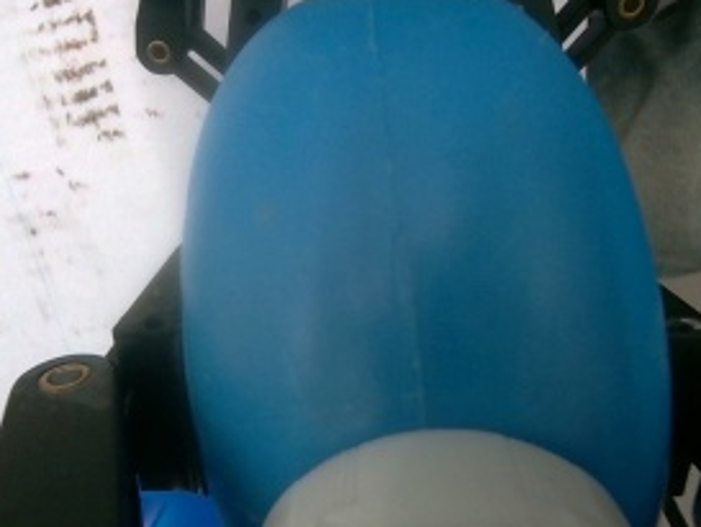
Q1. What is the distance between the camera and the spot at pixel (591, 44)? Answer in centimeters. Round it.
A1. 10 cm or so.

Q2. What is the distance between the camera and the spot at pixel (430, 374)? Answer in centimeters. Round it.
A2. 6 cm or so.

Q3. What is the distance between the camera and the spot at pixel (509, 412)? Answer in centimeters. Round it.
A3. 6 cm or so.

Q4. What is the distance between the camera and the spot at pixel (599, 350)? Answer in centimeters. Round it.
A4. 7 cm or so.

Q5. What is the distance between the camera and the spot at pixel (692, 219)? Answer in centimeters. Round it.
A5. 37 cm or so.

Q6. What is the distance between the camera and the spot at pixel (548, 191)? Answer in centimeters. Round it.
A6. 7 cm or so.

